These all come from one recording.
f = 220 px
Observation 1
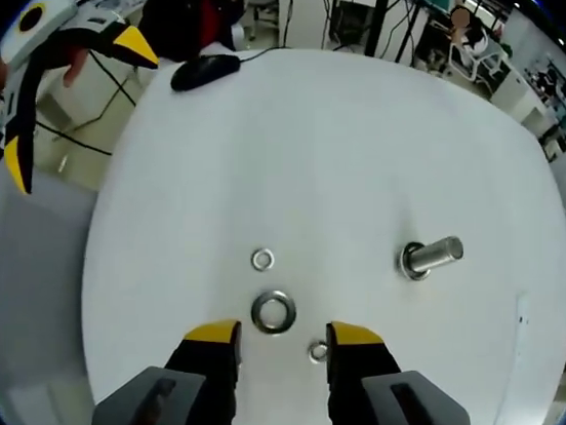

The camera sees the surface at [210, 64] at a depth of 249 mm.
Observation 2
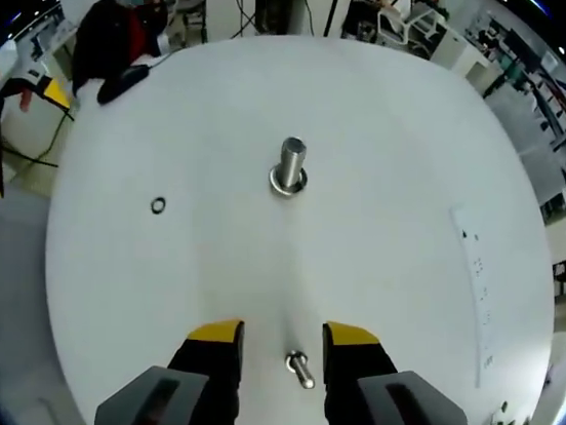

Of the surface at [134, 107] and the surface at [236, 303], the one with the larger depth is the surface at [134, 107].
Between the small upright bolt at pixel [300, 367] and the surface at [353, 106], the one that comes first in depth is the small upright bolt at pixel [300, 367].
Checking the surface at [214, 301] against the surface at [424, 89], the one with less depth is the surface at [214, 301].
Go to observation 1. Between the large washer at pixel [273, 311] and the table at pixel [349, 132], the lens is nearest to the large washer.
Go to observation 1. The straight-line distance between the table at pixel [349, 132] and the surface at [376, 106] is 78 mm.
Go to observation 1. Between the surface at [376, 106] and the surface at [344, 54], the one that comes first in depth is the surface at [376, 106].
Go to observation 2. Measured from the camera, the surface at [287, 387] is 151 mm away.
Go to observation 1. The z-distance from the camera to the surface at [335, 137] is 226 mm.
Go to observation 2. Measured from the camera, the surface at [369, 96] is 300 mm away.
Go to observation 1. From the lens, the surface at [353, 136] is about 227 mm away.
